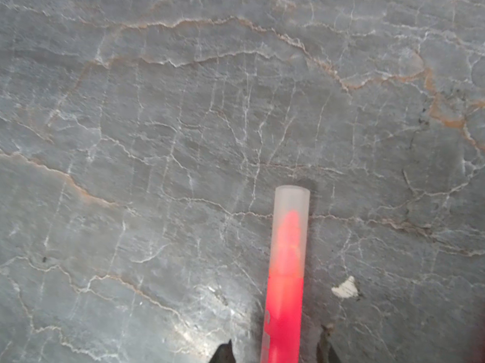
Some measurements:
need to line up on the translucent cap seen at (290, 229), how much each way 0.9cm to the right / 3.1cm up
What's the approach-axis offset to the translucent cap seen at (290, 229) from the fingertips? Approximately 3.4cm
